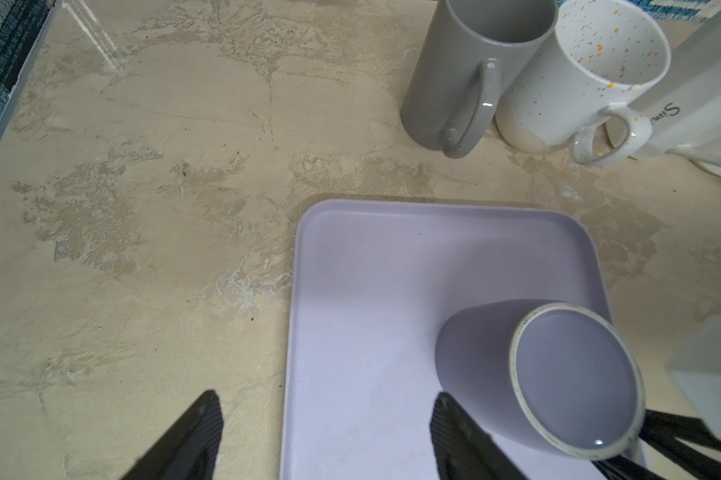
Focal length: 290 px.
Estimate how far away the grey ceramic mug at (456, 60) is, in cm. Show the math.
True span ≈ 7.2 cm
Edge pixels: (422, 48), (513, 80)
Span in the image = √((513 - 422)² + (80 - 48)²) = 96 px
Depth = focal length · true span / span in the image = 290 · 7.2 / 96 = 21.8 cm
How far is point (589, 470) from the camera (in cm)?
22.0
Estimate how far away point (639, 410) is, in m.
0.148
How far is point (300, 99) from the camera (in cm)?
31.0
